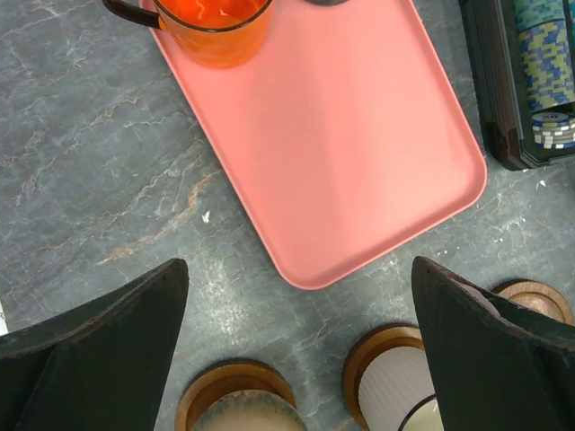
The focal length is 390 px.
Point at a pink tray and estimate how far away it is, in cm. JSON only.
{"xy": [331, 120], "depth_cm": 35.5}
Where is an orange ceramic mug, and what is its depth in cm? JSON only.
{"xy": [205, 33], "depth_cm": 25.6}
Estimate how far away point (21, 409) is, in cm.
6.1
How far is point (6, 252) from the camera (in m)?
0.322
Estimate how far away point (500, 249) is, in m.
0.387
